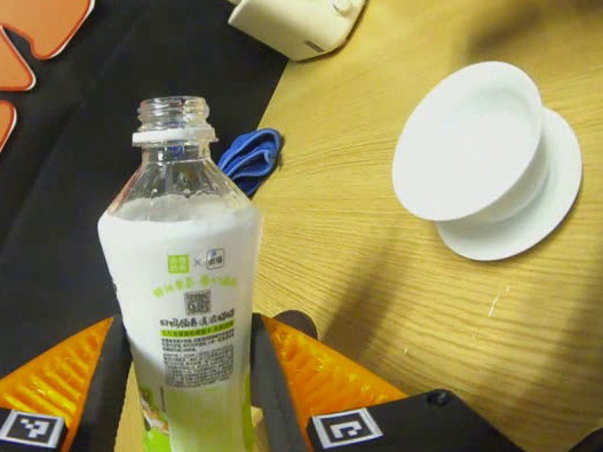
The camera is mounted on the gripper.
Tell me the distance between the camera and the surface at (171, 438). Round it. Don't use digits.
eleven centimetres

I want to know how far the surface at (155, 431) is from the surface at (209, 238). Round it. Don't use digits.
ten centimetres

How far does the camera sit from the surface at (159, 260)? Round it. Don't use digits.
nine centimetres

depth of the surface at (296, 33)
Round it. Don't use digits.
forty-two centimetres

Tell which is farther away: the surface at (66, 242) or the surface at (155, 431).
the surface at (66, 242)

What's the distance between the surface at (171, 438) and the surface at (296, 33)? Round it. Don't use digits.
forty-nine centimetres

